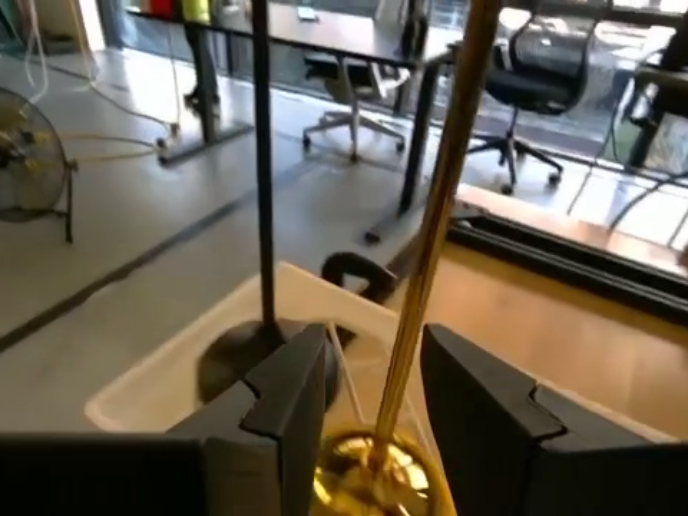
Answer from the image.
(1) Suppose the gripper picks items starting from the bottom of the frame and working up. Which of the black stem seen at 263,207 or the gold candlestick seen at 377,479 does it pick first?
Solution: the gold candlestick
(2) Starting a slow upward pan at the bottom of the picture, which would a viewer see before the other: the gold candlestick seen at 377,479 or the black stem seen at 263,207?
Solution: the gold candlestick
